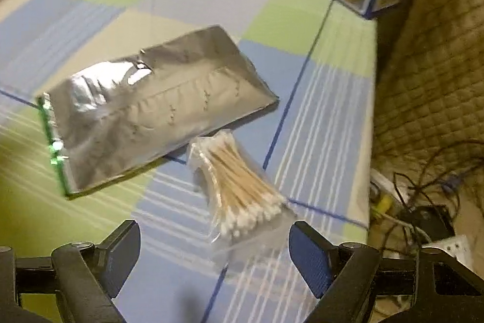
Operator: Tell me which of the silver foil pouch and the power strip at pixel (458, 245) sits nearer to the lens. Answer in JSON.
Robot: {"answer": "silver foil pouch"}
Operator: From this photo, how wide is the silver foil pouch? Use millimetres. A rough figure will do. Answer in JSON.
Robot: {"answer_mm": 77}
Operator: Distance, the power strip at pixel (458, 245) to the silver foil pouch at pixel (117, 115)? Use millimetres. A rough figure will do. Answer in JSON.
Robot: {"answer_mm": 568}
